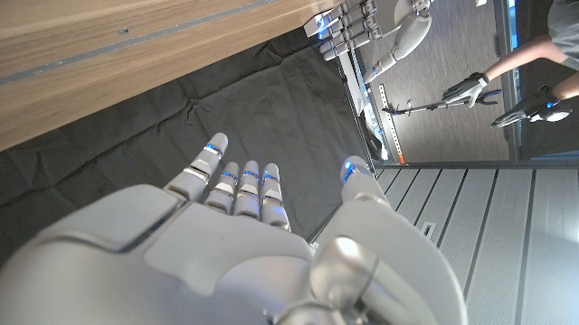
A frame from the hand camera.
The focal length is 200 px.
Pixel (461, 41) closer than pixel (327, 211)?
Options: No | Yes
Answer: No
